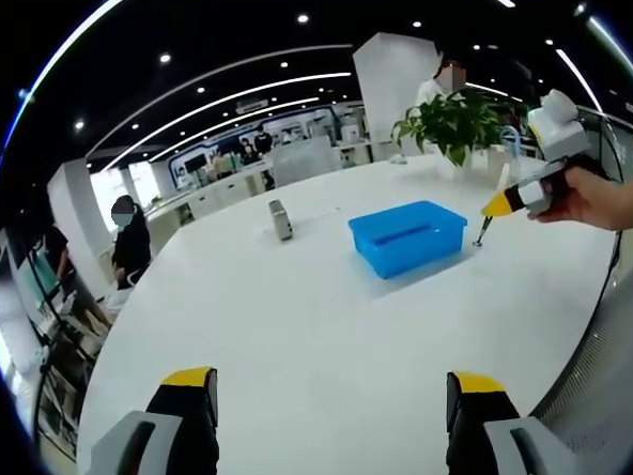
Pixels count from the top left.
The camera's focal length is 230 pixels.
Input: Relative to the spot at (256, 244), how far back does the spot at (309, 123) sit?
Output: Around 4.35 m.
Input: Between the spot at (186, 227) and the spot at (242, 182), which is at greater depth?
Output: The spot at (242, 182).
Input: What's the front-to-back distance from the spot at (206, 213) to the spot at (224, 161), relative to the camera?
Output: Around 2.32 m.
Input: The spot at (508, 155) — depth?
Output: Around 0.46 m.
